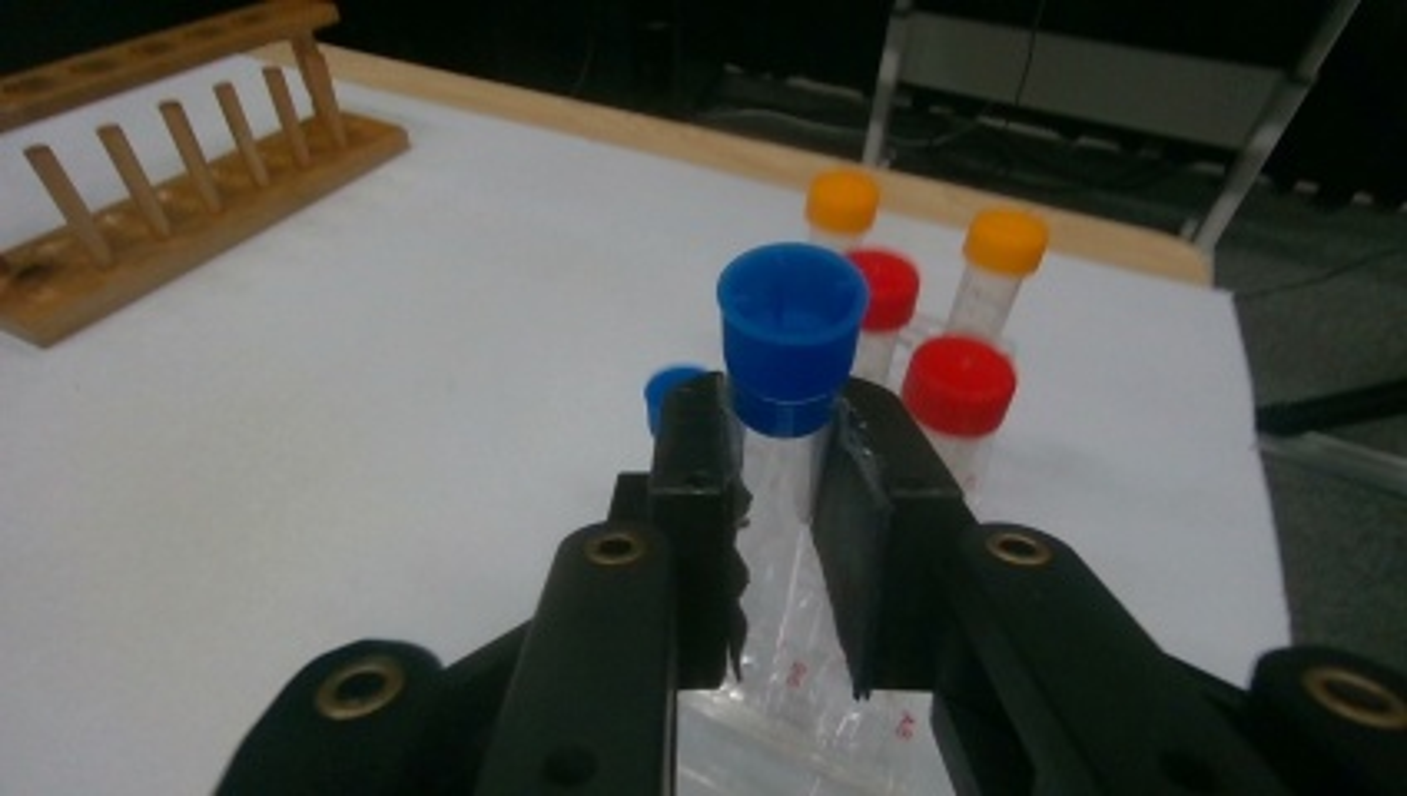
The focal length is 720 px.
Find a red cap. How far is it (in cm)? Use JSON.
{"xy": [960, 383], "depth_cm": 13.8}
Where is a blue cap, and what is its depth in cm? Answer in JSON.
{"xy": [794, 296], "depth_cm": 7.5}
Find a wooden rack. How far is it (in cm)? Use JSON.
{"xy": [124, 247], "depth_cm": 36.0}
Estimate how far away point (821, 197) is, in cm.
21.0
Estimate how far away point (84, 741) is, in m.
0.206
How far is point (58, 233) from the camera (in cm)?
36.8
